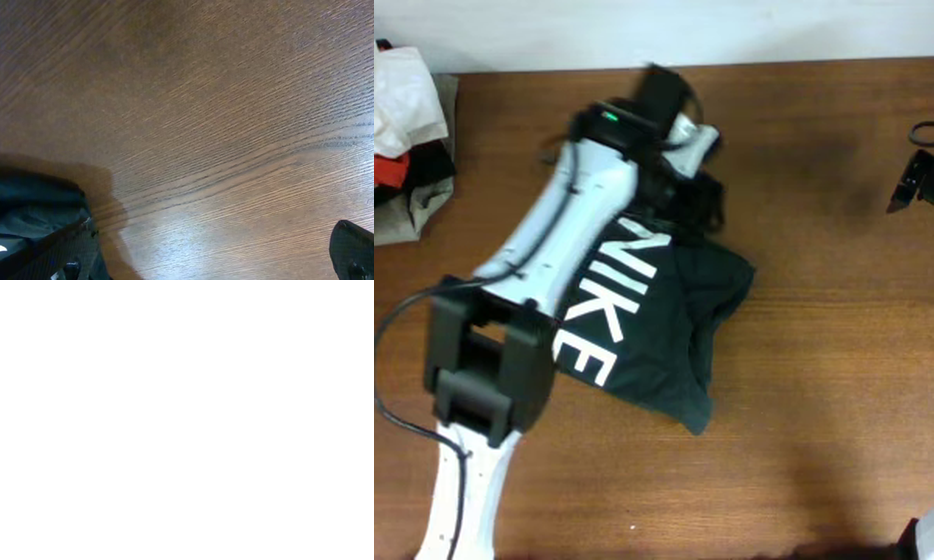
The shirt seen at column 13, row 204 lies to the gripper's left.
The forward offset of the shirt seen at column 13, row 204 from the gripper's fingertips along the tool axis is 158 millimetres.
